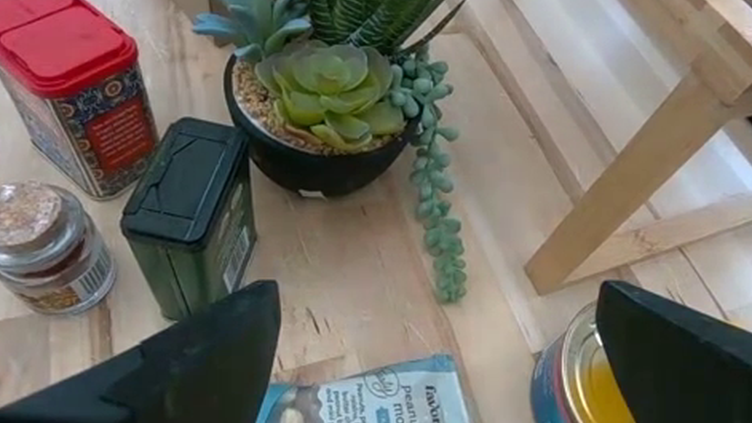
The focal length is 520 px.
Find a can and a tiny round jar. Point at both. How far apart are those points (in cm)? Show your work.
Can: pixel (63, 55), depth ≈ 21.6 cm
Tiny round jar: pixel (37, 240), depth ≈ 19.9 cm
Gap across the image ≈ 7.7 cm
Depth gap = 21.6 - 19.9 = 1.7 cm
Total distance = √(gap across the image² + depth gap²) = √(7.7² + 1.7²) = 7.9 cm
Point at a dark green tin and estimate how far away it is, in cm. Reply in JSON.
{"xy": [186, 216], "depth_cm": 18.7}
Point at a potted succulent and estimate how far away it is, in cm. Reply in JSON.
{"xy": [336, 86], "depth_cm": 24.2}
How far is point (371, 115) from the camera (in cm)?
25.2
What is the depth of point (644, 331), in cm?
9.0
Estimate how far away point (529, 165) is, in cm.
34.8
